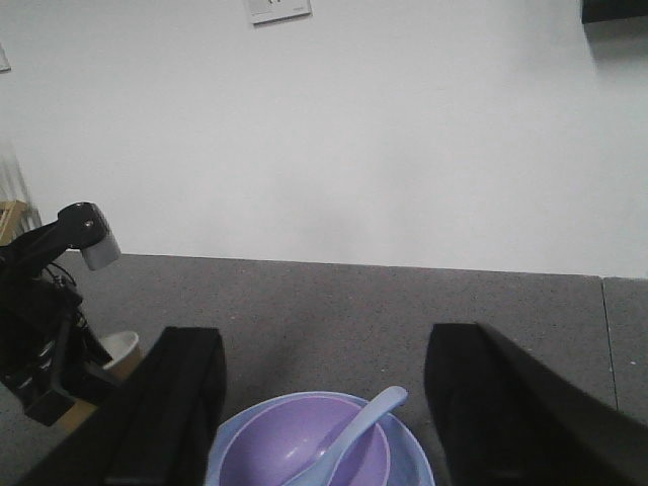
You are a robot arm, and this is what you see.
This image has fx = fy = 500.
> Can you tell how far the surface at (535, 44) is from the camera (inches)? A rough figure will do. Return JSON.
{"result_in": 21}
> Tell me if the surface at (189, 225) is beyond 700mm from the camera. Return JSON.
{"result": true}
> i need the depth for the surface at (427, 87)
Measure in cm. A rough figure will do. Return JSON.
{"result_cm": 61}
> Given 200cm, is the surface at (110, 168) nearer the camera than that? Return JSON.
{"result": true}
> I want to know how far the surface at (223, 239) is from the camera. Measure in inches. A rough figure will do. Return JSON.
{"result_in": 34}
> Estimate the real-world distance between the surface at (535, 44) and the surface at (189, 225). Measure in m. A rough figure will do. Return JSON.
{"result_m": 0.60}
